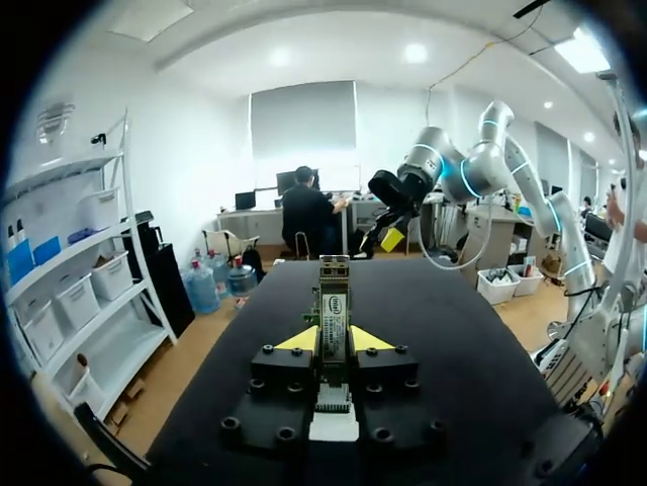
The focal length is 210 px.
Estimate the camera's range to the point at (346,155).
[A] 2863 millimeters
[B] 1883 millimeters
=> A
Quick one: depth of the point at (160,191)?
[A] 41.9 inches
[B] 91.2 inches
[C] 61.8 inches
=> C
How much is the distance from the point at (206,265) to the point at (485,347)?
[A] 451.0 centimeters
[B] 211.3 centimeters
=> B
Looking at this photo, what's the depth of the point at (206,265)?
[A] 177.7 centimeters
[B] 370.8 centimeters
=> A
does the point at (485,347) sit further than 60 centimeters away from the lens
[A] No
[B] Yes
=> A
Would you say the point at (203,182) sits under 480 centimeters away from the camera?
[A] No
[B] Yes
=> B
